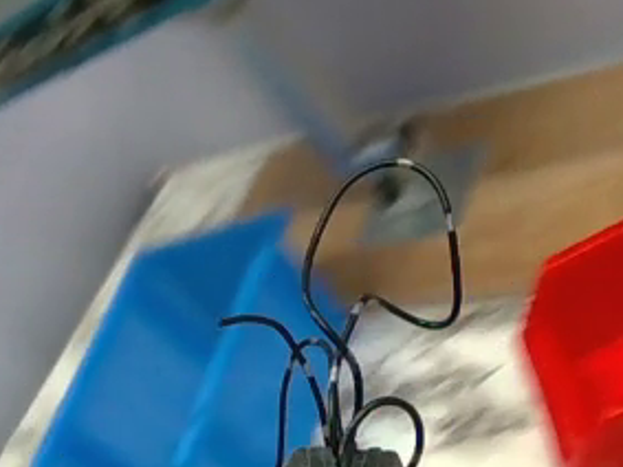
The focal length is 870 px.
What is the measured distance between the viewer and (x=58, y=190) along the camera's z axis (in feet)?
3.280

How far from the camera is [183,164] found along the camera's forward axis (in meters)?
1.045

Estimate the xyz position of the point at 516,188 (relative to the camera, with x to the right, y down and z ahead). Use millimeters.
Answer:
(153, -33, 645)

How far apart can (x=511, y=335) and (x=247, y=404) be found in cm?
18.0

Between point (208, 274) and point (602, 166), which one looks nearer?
point (602, 166)

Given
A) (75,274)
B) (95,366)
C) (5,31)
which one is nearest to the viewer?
(5,31)

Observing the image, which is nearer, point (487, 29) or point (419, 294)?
point (419, 294)

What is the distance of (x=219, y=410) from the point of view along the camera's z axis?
0.522 metres

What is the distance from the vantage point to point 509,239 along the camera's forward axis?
2.014 feet

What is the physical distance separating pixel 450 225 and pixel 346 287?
0.319 feet

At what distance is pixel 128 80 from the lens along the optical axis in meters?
1.000

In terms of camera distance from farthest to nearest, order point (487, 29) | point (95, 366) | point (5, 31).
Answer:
point (487, 29) > point (95, 366) > point (5, 31)

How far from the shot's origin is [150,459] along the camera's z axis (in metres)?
0.649

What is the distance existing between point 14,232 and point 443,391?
566 millimetres

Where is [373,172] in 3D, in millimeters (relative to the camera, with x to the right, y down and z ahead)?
(49, -45, 678)

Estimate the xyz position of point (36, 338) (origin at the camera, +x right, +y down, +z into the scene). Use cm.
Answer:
(-29.5, 11.5, 95.2)

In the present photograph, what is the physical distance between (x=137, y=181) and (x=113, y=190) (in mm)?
37

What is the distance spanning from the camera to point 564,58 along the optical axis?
28.55 inches

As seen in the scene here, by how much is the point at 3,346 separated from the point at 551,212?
23.51 inches

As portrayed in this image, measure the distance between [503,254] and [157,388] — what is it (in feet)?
0.926

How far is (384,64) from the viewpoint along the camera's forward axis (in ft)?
2.674

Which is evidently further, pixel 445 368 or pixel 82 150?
pixel 82 150

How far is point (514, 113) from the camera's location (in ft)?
2.337
